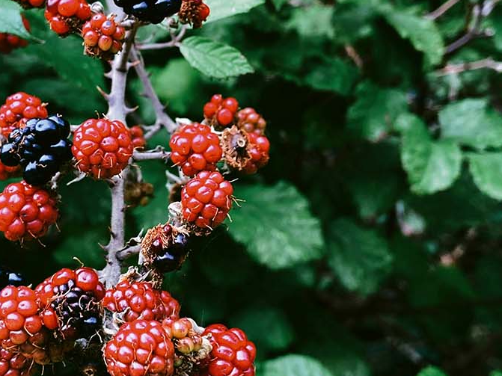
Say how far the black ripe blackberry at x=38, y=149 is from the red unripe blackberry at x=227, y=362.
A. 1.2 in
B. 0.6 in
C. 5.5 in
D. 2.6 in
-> D. 2.6 in
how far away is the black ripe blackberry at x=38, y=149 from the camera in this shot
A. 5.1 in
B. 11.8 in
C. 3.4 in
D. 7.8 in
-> D. 7.8 in
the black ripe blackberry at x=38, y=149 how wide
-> 0.7 in.
